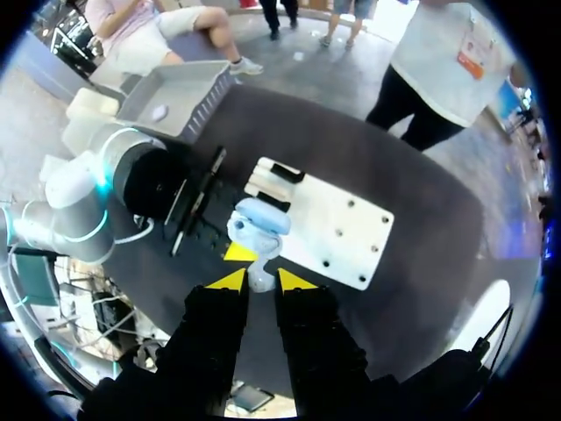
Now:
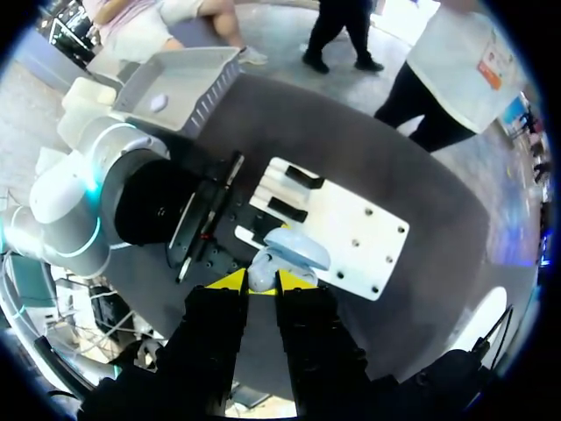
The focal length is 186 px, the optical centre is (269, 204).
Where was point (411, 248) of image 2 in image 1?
[398, 238]
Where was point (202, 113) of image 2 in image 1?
[199, 121]
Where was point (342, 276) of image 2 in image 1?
[327, 265]
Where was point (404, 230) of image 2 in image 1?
[388, 220]
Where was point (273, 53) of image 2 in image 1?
[269, 62]
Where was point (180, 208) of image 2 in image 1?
[174, 191]
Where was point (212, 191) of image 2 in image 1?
[199, 175]
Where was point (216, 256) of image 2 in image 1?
[202, 229]
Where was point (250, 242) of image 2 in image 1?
hidden
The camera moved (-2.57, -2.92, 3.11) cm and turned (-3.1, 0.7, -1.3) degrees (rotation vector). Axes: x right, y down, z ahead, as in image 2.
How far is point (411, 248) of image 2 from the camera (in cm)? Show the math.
Match in image 1: (398, 238)
Lens distortion: too large to triangulate
Depth by eye ≈ 27.5 cm
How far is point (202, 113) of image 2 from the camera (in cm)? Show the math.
Match in image 1: (199, 121)
Lens distortion: too large to triangulate
Depth by eye ≈ 33.1 cm
